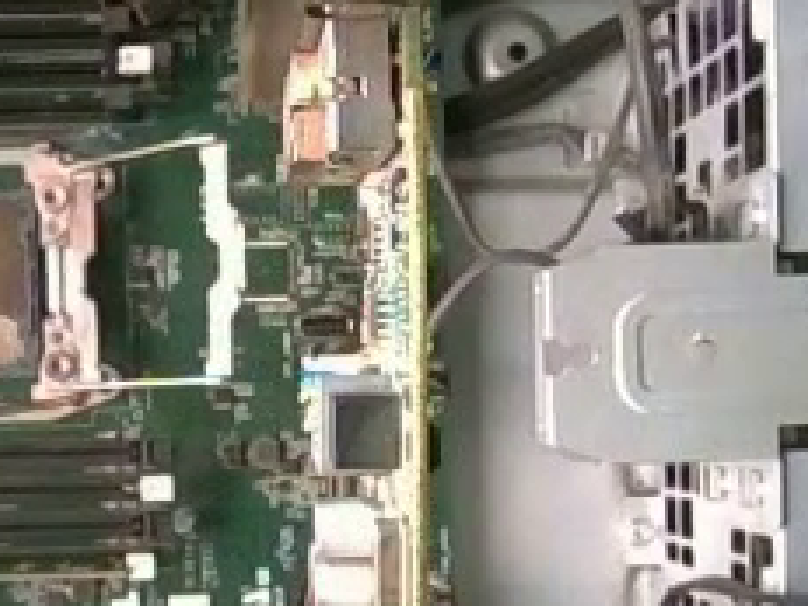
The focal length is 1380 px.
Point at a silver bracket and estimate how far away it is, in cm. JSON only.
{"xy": [676, 352], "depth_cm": 30.9}
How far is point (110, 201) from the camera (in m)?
0.38
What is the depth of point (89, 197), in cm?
37.1
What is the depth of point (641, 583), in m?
0.41
